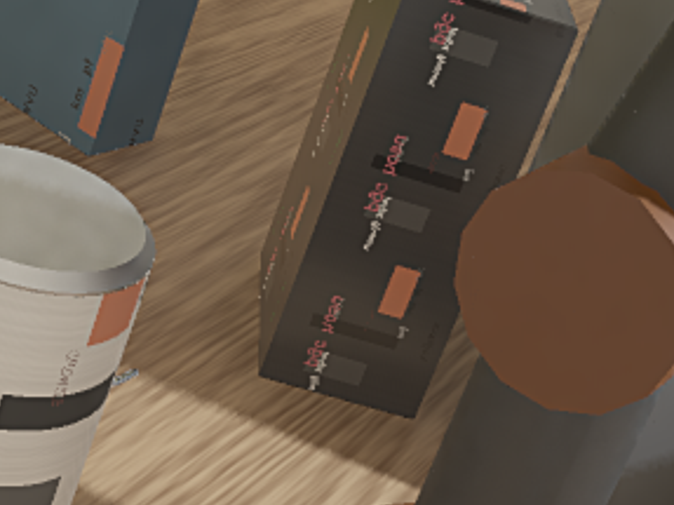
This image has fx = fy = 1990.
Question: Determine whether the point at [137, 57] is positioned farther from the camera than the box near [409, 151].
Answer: yes

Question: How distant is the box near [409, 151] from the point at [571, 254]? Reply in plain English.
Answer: Best guess: 17.9 cm.

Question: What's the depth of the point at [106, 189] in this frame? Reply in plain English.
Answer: The depth is 56.4 cm.

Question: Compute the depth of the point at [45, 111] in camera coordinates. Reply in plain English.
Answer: Approximately 83.5 cm.

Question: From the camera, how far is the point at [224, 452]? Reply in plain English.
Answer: Maybe 67.3 cm.

